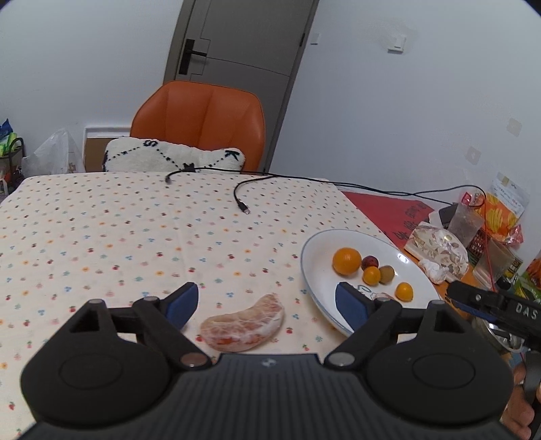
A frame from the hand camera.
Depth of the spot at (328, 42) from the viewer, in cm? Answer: roughly 123.7 centimeters
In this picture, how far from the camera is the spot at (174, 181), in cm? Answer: roughly 43.6 centimeters
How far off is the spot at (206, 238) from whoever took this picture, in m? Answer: roughly 0.327 meters
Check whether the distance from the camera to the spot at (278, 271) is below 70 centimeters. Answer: yes
